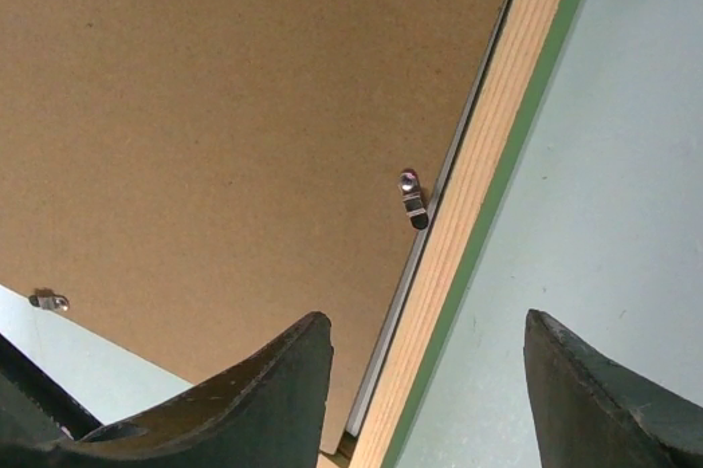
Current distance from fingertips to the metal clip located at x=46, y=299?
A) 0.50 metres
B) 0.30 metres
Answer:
B
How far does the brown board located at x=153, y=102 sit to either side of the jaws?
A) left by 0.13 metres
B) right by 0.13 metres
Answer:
A
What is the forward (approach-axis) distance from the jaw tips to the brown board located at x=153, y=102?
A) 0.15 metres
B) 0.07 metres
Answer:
A
